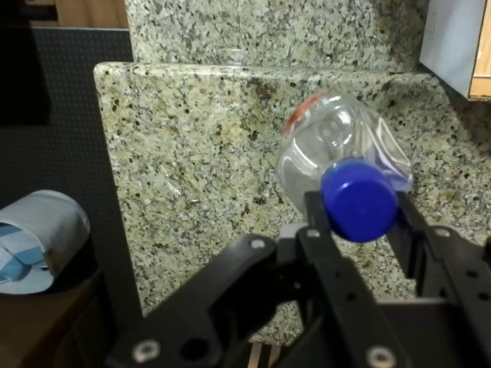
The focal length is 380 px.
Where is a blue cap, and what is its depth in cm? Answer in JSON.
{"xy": [357, 191], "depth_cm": 15.5}
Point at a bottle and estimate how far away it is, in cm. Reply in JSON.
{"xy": [343, 159], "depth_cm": 17.4}
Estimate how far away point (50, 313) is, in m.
1.600
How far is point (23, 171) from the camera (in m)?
1.732
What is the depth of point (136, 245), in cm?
63.9
